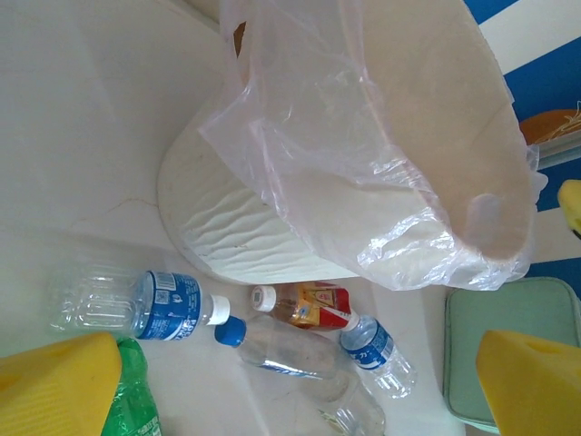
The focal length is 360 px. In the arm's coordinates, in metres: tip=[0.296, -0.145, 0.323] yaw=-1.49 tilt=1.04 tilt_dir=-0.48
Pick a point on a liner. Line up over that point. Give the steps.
Liner: pixel (363, 163)
Where the gripper would land: (62, 355)
Error right in the picture: about 0.060 m
Error up in the picture: about 0.086 m
Picture right, in the arm's axes = (cos(yaw), sin(yaw)) = (cos(-1.49), sin(-1.49)) = (0.081, -0.997)
Picture up, in the arm's axes = (-sin(yaw), cos(yaw)) = (0.997, 0.081)
Move = error right * picture right + error up * picture up = 0.060 * (0.081, -0.997) + 0.086 * (0.997, 0.081) = (0.091, -0.053) m
New position = tip + move = (0.296, -0.145) + (0.091, -0.053) = (0.387, -0.198) m
Length of the move = sqrt(0.091^2 + (-0.053)^2) = 0.105 m
Lined up already (within 0.02 m)? 0.105 >= 0.02, so no
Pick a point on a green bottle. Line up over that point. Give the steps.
Green bottle: pixel (136, 404)
Where the gripper would land: (62, 355)
Error right in the picture: about 0.051 m
Error up in the picture: about -0.038 m
Picture right, in the arm's axes = (cos(yaw), sin(yaw)) = (cos(-1.49), sin(-1.49)) = (0.081, -0.997)
Picture up, in the arm's axes = (-sin(yaw), cos(yaw)) = (0.997, 0.081)
Move = error right * picture right + error up * picture up = 0.051 * (0.081, -0.997) + (-0.038) * (0.997, 0.081) = (-0.034, -0.054) m
New position = tip + move = (0.296, -0.145) + (-0.034, -0.054) = (0.262, -0.199) m
Length of the move = sqrt((-0.034)^2 + (-0.054)^2) = 0.064 m
Lined up already (within 0.02 m)? 0.064 >= 0.02, so no
